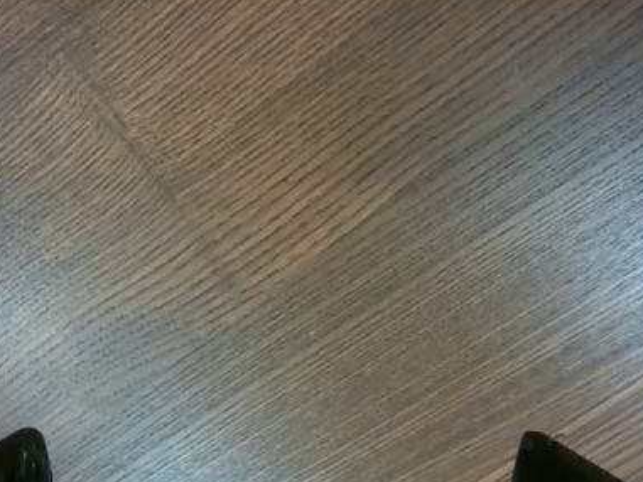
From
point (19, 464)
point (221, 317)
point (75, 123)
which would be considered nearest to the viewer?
point (19, 464)

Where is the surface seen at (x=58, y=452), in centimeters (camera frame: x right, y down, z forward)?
(-10.1, 8.2, 20.1)

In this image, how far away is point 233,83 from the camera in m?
0.176

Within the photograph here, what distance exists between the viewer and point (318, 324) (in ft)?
0.656

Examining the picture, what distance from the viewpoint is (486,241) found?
20.0 cm

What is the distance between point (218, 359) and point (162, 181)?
0.068 metres

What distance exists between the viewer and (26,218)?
17.8 centimetres

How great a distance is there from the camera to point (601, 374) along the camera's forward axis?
22.0cm

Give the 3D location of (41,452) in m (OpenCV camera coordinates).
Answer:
(-0.048, 0.036, 0.089)

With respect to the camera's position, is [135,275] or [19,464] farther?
[135,275]

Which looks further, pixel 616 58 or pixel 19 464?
pixel 616 58

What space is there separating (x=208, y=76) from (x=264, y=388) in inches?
4.46

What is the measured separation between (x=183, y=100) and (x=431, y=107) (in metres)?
0.081

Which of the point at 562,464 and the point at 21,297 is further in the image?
the point at 21,297

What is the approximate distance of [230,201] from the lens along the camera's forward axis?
0.185 m

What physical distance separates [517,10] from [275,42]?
0.256 feet

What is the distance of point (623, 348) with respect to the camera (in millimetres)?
218

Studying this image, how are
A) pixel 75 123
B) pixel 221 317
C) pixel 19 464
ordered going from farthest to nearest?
pixel 221 317 → pixel 75 123 → pixel 19 464

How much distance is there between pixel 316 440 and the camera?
8.37 inches

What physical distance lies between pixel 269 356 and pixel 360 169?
7.6cm

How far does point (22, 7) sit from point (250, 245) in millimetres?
103

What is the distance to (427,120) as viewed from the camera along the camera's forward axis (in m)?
0.187

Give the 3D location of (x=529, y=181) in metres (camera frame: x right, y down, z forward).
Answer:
(0.072, -0.021, 0.196)
